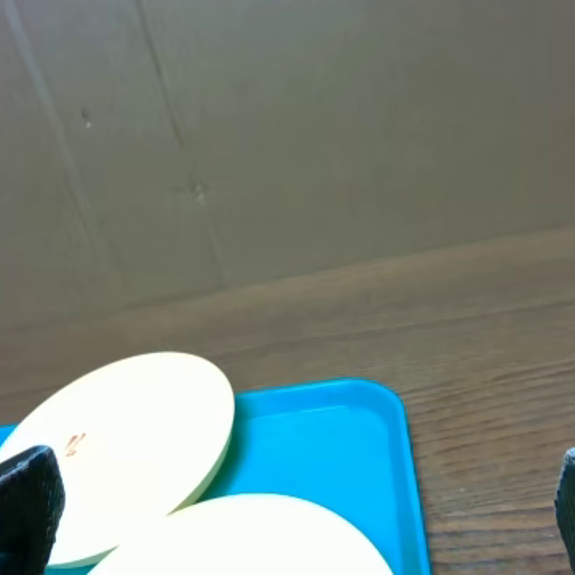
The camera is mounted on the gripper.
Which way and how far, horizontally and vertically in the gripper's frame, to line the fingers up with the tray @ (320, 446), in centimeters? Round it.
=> right by 1, down by 18
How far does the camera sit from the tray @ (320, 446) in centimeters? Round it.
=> 36
